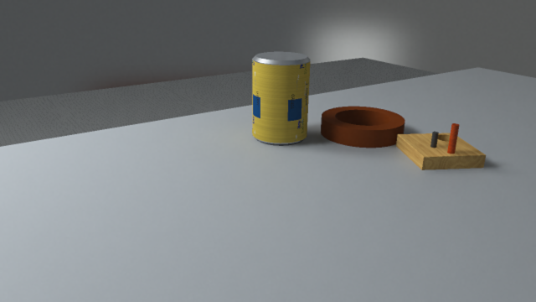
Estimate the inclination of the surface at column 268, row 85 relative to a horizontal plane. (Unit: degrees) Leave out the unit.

90

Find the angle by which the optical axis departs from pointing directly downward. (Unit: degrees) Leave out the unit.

69

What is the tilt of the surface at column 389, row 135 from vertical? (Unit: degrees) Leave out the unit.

0

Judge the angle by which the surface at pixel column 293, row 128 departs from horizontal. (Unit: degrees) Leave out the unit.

90

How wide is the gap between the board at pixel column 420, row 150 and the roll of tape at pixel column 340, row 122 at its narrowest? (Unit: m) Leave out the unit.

0.004

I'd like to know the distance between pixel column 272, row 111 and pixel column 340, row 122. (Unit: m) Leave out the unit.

0.098

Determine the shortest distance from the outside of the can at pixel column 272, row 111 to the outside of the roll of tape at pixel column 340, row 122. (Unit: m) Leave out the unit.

0.023

